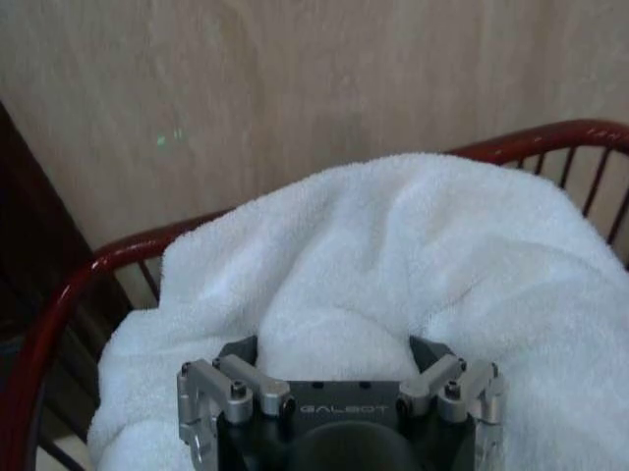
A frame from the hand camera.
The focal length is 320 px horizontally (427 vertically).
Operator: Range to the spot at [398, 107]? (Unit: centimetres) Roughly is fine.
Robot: Roughly 29 cm from the viewpoint.
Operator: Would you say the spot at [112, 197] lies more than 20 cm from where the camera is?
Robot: Yes
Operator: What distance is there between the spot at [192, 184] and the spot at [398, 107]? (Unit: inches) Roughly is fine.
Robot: ~8 in
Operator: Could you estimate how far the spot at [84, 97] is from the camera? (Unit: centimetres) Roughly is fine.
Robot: Close to 26 cm.
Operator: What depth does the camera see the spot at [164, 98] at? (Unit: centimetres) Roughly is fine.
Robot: Looks like 27 cm.
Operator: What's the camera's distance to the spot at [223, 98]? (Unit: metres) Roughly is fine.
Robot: 0.27 m or so.
